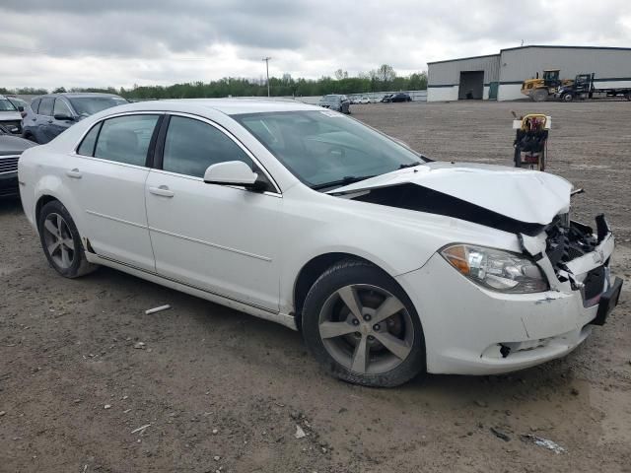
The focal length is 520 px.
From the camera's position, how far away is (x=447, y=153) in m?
13.6

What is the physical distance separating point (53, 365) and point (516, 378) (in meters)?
2.90

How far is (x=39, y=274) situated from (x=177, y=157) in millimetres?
2337

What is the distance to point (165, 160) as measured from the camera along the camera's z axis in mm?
3818

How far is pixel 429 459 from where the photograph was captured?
245cm

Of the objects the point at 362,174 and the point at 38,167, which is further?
the point at 38,167

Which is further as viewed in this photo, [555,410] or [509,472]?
[555,410]

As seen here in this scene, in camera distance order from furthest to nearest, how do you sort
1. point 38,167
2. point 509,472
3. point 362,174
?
1. point 38,167
2. point 362,174
3. point 509,472

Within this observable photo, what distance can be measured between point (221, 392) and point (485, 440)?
1461mm

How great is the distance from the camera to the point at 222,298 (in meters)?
3.57

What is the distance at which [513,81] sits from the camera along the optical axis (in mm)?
57812

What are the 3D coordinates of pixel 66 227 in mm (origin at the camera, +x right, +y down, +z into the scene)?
(-2232, -84, 4703)

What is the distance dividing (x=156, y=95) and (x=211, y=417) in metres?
66.1

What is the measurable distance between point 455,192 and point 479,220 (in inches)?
8.4

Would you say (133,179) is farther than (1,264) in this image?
No

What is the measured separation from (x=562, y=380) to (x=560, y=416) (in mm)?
369

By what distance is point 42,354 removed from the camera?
355 centimetres

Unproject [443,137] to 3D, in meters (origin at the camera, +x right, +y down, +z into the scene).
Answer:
(4.44, -3.44, 18.22)

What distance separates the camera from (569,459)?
2420mm

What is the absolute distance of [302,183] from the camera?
318cm

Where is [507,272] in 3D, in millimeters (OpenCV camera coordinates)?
(935, 176, 2559)

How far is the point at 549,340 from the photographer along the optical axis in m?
2.65

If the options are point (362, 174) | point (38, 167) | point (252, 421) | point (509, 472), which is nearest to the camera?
point (509, 472)
